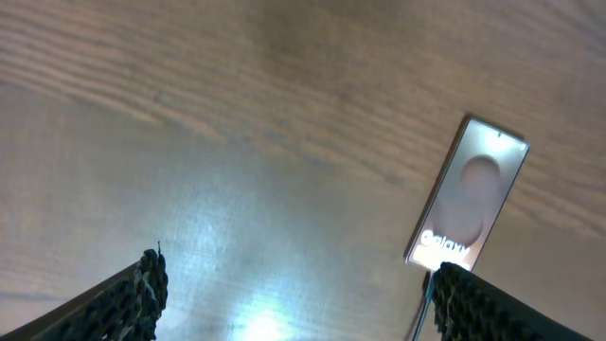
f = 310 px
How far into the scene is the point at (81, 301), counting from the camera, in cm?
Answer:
6.8 centimeters
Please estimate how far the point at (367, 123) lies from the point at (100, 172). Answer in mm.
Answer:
255 millimeters
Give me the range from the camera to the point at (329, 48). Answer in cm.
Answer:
29.0 centimeters
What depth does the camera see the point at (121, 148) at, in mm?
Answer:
280 millimeters
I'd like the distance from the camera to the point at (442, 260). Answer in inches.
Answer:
12.9 inches
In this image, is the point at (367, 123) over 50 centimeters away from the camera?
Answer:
no
